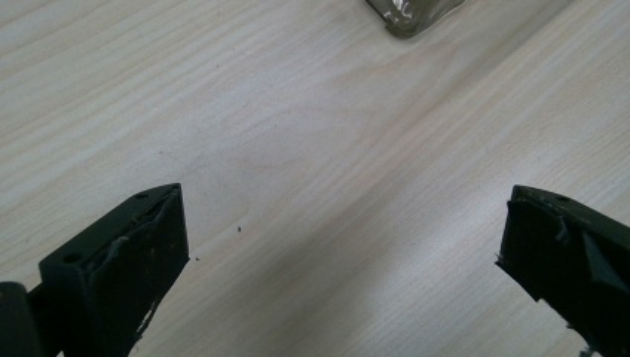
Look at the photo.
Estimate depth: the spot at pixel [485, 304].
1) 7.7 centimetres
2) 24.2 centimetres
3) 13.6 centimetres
3)
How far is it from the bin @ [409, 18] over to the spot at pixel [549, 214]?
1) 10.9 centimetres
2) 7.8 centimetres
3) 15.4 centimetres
1)
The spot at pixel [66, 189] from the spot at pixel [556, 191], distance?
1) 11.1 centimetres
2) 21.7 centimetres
2)
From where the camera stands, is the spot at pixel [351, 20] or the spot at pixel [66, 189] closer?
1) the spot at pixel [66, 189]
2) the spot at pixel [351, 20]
1)
